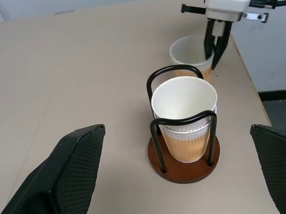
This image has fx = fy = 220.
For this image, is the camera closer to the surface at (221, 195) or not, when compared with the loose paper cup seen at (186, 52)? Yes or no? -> Yes.
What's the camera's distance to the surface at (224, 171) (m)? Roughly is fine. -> About 0.28 m.
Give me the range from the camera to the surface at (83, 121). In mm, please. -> About 392 mm.
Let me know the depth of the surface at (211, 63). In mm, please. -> About 340 mm.
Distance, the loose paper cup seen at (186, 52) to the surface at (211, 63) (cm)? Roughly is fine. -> About 5 cm.
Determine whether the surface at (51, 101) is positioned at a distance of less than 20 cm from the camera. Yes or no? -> No.
